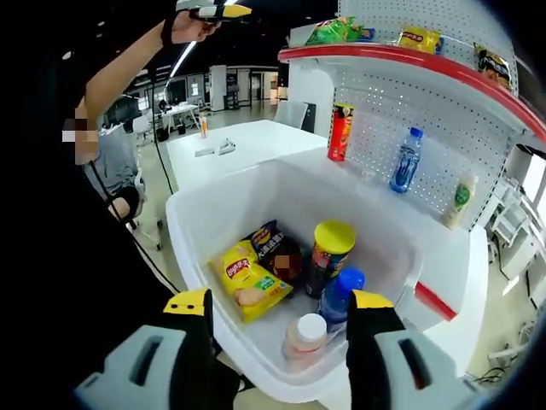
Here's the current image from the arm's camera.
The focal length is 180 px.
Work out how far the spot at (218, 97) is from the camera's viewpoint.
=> I'd say 587.9 centimetres.
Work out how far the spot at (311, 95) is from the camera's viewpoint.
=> I'd say 273.7 centimetres.
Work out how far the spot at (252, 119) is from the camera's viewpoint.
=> I'd say 498.3 centimetres.
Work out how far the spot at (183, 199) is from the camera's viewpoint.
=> I'd say 33.5 centimetres.
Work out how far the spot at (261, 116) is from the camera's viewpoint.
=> I'd say 515.0 centimetres.
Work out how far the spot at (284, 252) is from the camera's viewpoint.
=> I'd say 43.7 centimetres.
